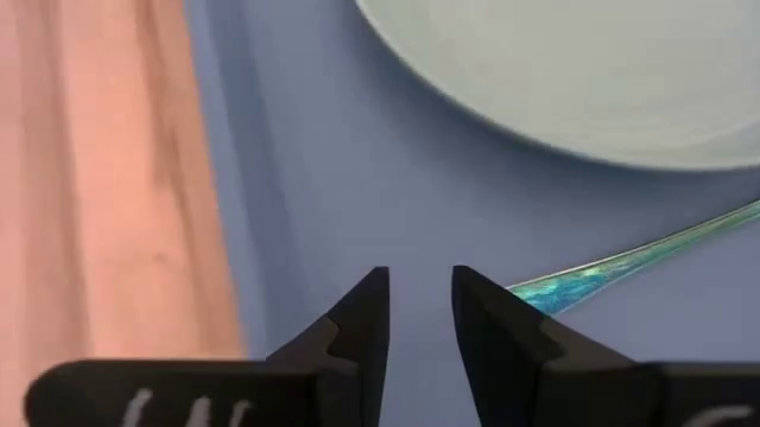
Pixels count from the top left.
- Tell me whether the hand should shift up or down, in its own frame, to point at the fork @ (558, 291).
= down
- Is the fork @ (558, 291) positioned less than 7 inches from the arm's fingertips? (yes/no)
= yes
